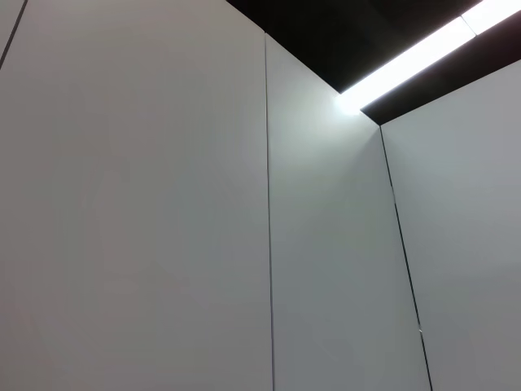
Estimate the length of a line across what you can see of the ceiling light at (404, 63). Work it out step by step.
Physical size ≈ 14.9 cm
Opposite edges: (399, 55), (412, 76)
Apparent size = √((412 − 399)² + (76 − 55)²) = 25 px
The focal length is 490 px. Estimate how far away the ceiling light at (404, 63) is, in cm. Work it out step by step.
Distance = focal length × physical size / apparent size = 490 × 14.9 / 25 = 292.0 cm
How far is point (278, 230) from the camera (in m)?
0.756
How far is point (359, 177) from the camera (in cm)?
104.2
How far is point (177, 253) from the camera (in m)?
0.587
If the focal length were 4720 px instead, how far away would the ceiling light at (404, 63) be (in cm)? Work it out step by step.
Distance = focal length × physical size / apparent size = 4720 × 14.9 / 25 = 2813.1 cm
